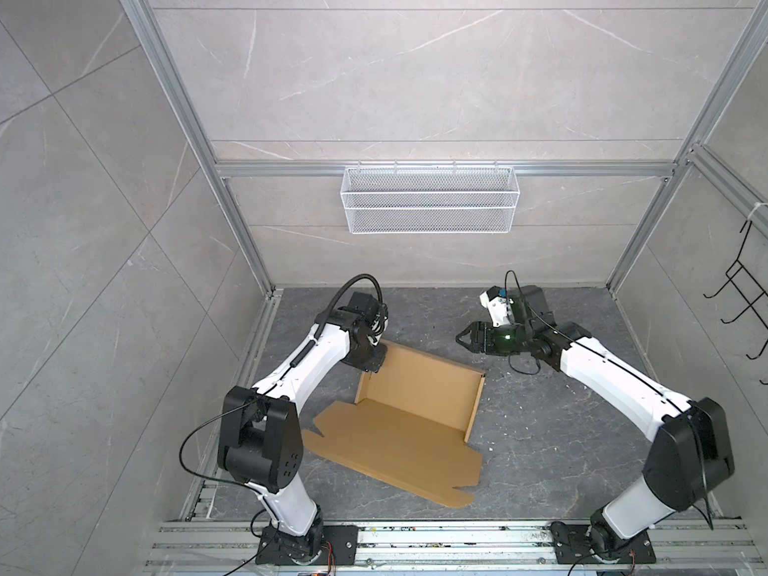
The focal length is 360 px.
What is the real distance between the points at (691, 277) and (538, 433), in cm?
56.9
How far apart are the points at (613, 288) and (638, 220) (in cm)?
26.4
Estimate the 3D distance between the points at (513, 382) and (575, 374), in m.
0.414
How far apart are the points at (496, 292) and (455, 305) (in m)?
0.407
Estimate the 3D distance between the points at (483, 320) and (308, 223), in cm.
60.9
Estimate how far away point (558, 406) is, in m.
0.957
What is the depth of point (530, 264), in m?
1.216
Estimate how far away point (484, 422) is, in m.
0.930
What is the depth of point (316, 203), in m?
1.029
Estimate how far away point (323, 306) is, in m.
1.179
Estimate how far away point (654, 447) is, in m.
0.464
